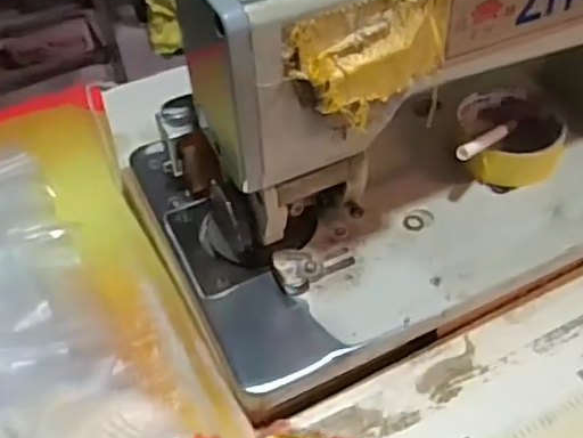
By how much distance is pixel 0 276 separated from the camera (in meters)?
0.477

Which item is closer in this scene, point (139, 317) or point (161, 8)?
point (161, 8)

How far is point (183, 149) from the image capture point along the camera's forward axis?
48.3 centimetres

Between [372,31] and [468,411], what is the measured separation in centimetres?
25.0

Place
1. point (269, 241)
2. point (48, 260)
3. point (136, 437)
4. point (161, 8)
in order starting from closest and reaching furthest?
point (136, 437) → point (161, 8) → point (269, 241) → point (48, 260)

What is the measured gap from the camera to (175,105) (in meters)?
0.471

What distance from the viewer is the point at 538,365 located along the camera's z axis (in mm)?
467

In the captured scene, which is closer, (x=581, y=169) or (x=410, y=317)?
(x=410, y=317)

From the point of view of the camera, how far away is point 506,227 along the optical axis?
1.591 ft

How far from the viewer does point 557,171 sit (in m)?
0.511

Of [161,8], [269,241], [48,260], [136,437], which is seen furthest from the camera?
[48,260]

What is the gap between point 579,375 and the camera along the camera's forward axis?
1.514 ft

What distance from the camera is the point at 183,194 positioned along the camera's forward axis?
1.695 ft

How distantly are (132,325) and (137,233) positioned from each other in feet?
0.250

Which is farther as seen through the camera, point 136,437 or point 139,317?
point 139,317

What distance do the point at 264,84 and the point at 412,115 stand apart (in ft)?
0.862

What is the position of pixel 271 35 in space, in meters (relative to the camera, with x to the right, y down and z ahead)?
(-0.009, -0.084, 0.318)

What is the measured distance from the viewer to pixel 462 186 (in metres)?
0.507

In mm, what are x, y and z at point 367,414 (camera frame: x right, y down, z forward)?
(48, 123, 449)

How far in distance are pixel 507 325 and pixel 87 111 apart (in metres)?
0.408

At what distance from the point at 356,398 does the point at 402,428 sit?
3.4 centimetres

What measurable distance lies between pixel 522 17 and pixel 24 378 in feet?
1.183

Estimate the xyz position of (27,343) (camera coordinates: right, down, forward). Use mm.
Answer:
(-165, 77, 448)
